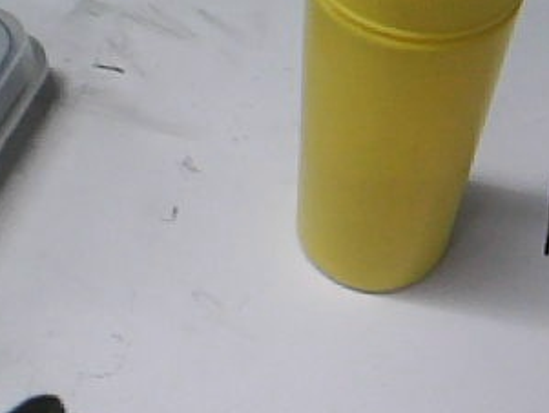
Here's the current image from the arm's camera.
- Where along the depth axis is point x=256, y=269, counting from the camera?
(A) 28.3 inches (B) 14.2 inches
- (B) 14.2 inches
- Where along the depth axis is point x=296, y=61, counting from the camera?
(A) 32.9 inches (B) 16.7 inches
- (B) 16.7 inches
- Where along the depth axis is point x=289, y=328, counting from the camera?
(A) 7.6 inches (B) 13.6 inches (C) 4.2 inches
- (B) 13.6 inches
- Where along the depth axis is point x=509, y=282, counting from the camera?
(A) 30.3 inches (B) 14.0 inches
- (B) 14.0 inches
- Where along the depth axis is point x=88, y=262, counting from the camera?
(A) 7.3 inches (B) 14.2 inches
- (B) 14.2 inches
- Where along the depth axis is point x=338, y=52, counting from the camera?
(A) 9.8 inches (B) 4.8 inches
- (A) 9.8 inches
